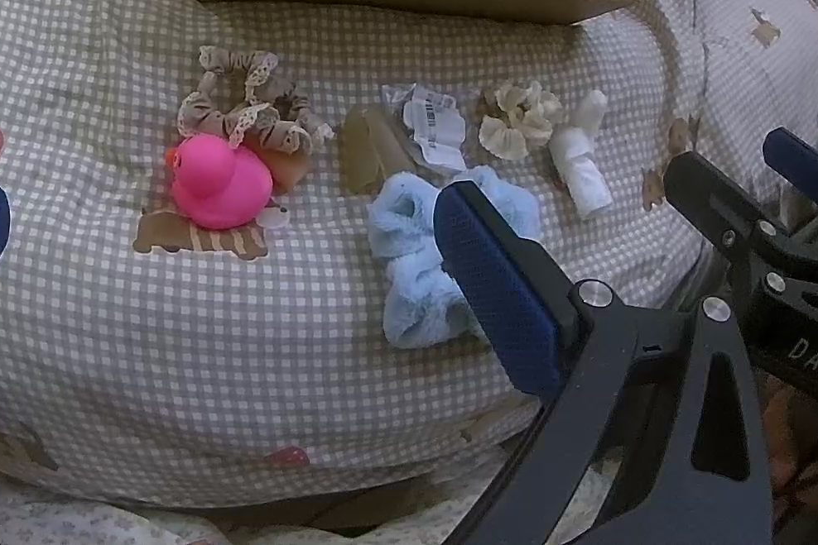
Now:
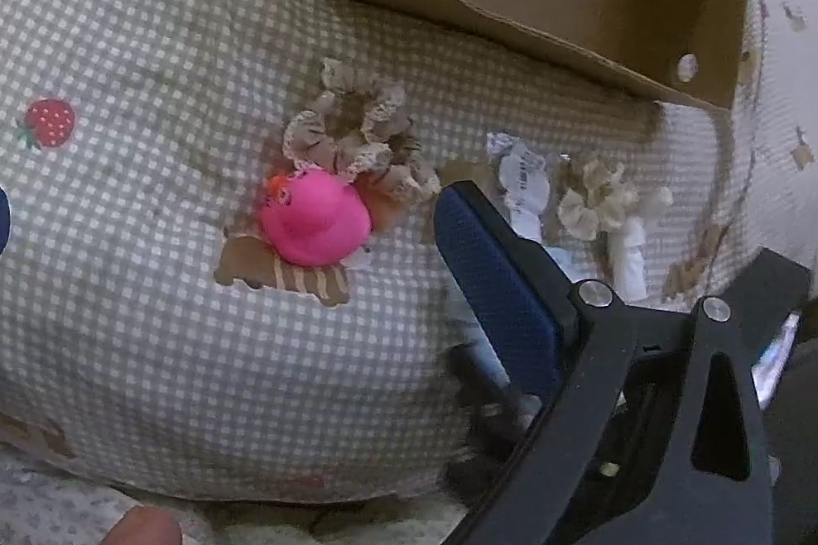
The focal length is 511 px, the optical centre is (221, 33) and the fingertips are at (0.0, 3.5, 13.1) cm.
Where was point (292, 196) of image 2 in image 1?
[182, 158]
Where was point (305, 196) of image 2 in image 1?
[196, 157]
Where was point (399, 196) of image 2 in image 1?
[290, 147]
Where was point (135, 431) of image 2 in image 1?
[97, 418]
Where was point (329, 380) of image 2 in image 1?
[265, 333]
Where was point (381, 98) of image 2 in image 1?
[254, 65]
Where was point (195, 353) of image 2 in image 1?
[126, 319]
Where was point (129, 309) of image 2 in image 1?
[61, 285]
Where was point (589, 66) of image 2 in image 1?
out of view
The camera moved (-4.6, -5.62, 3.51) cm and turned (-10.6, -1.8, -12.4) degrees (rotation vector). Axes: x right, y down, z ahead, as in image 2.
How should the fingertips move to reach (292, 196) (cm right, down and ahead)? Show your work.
In image 1: (182, 158)
Lens distortion: small
With the camera's turn undone = (182, 158) rotated by (10.6, 1.8, 12.4) degrees = (184, 52)
Parallax in y = 52 - 196 = -144 px
Pixels from centre = 52 - 33 = 19 px
Depth = (focal length · move down - pixels from centre · move ahead) / parallax = (511 · (-5.62) - 19 · 3.51) / (-144) = (-2871.82 - 66.69) / (-144) = -2938.51 / (-144) = 20.4 cm
Right of the camera ≈ 3.0 cm
Down from the camera ≈ 6.8 cm
Offset = (right, down, depth) - fingertips = (3.0, 6.8, 20.4) - (0.0, 3.5, 13.1) = (3.0, 3.3, 7.3) cm
Between the fingers? no
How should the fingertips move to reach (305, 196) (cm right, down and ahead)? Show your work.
In image 1: (196, 157)
Lens distortion: small
With the camera's turn undone = (196, 157) rotated by (10.6, 1.8, 12.4) degrees = (197, 54)
Parallax in y = 54 - 196 = -142 px
Pixels from centre = 54 - 33 = 21 px
Depth = (focal length · move down - pixels from centre · move ahead) / parallax = (511 · (-5.62) - 21 · 3.51) / (-142) = (-2871.82 - 73.71) / (-142) = -2945.53 / (-142) = 20.7 cm
Right of the camera ≈ 3.6 cm
Down from the camera ≈ 6.9 cm
Offset = (right, down, depth) - fingertips = (3.6, 6.9, 20.7) - (0.0, 3.5, 13.1) = (3.6, 3.4, 7.6) cm
Between the fingers? no
